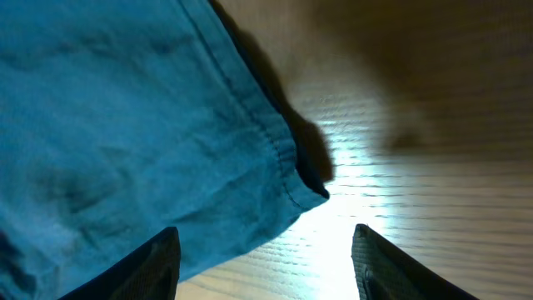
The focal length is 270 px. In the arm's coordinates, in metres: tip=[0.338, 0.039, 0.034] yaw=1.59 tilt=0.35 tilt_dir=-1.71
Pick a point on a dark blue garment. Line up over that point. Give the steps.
Dark blue garment: pixel (125, 108)
Going straight down, the gripper lands at: (295, 188)
Gap right in the picture ≈ -0.101 m
Gap up in the picture ≈ 0.032 m
Picture right, in the arm's axes = (cos(yaw), sin(yaw)) = (cos(1.59), sin(1.59)) = (-0.019, 1.000)
Picture up, in the arm's axes = (-sin(yaw), cos(yaw)) = (-1.000, -0.019)
Move = gap right × picture right + gap up × picture up = -0.101 × (-0.019, 1.000) + 0.032 × (-1.000, -0.019) = (-0.030, -0.102) m
Target = tip + move = (0.338, 0.039) + (-0.030, -0.102) = (0.308, -0.063) m
Distance to move = √((-0.030)² + (-0.102)²) = 0.106 m
Lined up before moving (within 0.02 m)? 0.106 ≥ 0.02, so no
